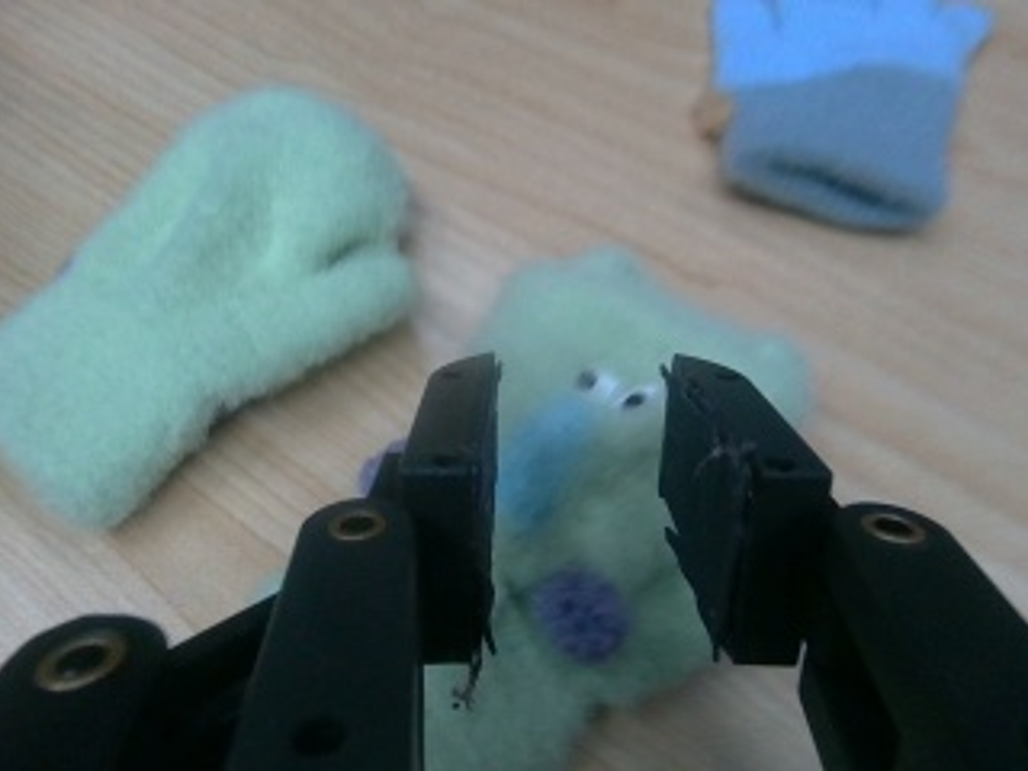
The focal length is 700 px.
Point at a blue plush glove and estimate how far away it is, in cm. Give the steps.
Pixel: (836, 72)
Edge pixels: (730, 115), (952, 115)
Apparent size = 952 − 730 = 222 px
Real size ≈ 6.4 cm
Depth = focal length × real size / apparent size = 700 × 6.4 / 222 = 20.2 cm
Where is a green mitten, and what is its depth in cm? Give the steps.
Pixel: (242, 271)
Edge pixels: (14, 466), (384, 142)
Apparent size = √((384 − 14)² + (466 − 142)²) = 492 px
Real size ≈ 10.8 cm
Depth = focal length × real size / apparent size = 700 × 10.8 / 492 = 15.4 cm
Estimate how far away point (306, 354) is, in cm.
15.2
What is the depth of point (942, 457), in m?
0.16
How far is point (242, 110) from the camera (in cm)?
18.0
